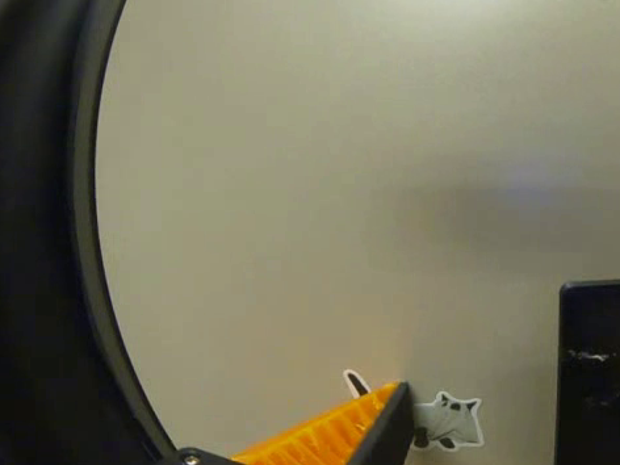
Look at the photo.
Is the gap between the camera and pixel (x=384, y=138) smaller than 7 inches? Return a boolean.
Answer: True
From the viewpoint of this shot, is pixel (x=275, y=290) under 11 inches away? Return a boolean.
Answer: True
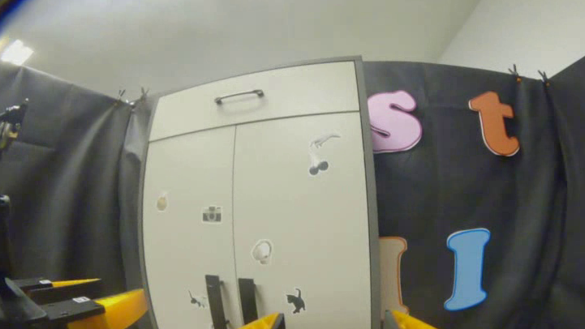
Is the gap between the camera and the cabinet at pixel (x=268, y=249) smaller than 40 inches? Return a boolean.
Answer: True
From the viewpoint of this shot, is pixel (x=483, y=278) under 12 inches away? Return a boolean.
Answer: False
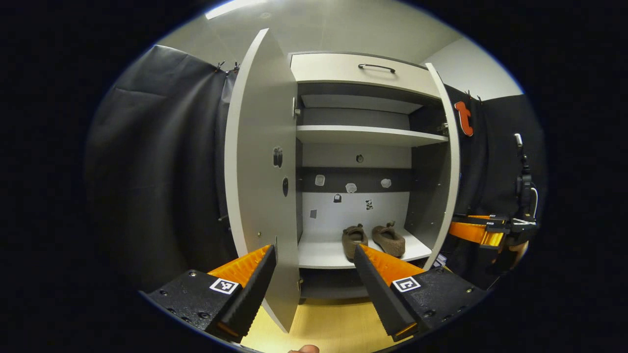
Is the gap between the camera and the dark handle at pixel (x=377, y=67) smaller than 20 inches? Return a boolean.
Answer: True
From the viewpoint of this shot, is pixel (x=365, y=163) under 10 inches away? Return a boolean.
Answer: False
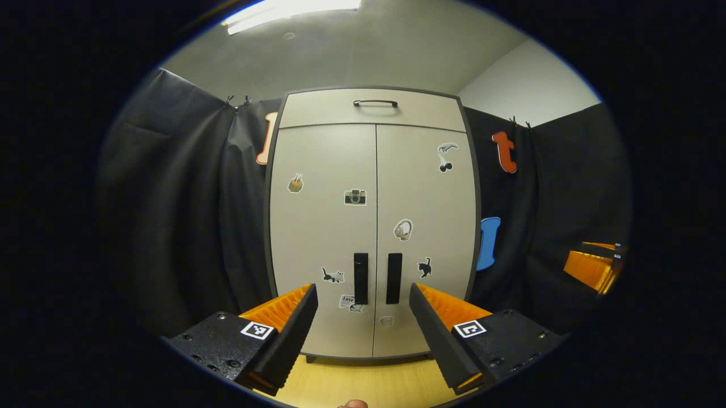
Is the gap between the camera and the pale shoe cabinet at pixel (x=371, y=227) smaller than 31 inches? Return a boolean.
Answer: True
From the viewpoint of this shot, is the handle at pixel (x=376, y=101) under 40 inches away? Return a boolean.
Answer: True
